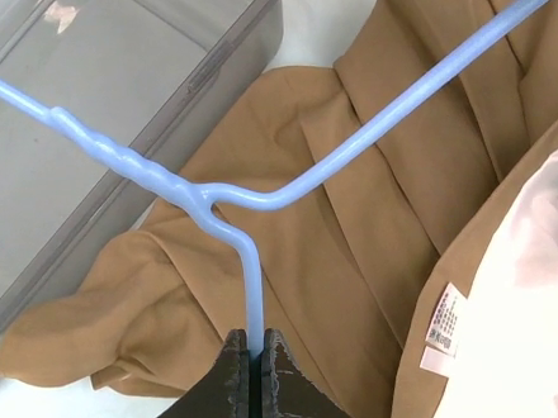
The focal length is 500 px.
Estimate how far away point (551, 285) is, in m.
0.27
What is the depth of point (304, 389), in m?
0.10
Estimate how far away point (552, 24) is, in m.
0.29
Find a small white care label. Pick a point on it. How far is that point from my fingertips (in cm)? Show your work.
Where the fingertips would meet: pixel (256, 341), depth ≈ 14.9 cm
Small white care label: pixel (443, 329), depth ≈ 26.1 cm
Ahead = object depth - fingertip depth = 26.1 - 14.9 = 11.2 cm
Right of the fingertips ≈ 9.7 cm
Down from the fingertips ≈ 0.7 cm
Total distance = sqrt(ahead^2 + right^2 + down^2) = sqrt(11.2^2 + 9.7^2 + 0.7^2) = 14.8 cm
